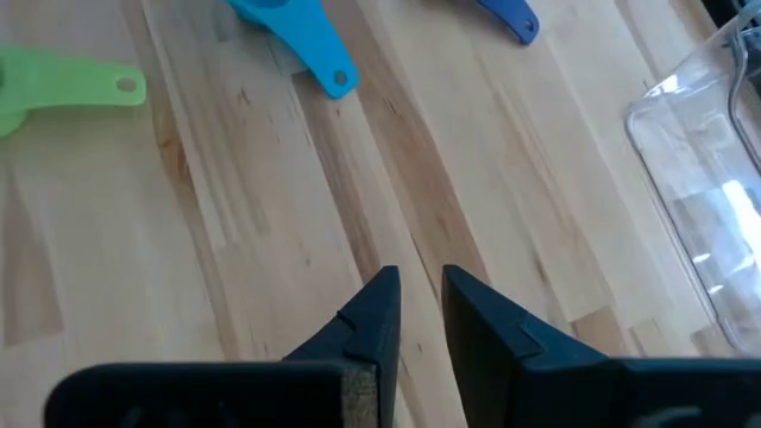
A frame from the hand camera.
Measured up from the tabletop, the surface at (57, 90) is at 3.0 centimeters.
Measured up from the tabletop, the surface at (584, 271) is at 0.0 centimeters.
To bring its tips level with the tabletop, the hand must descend 16.4 centimeters.
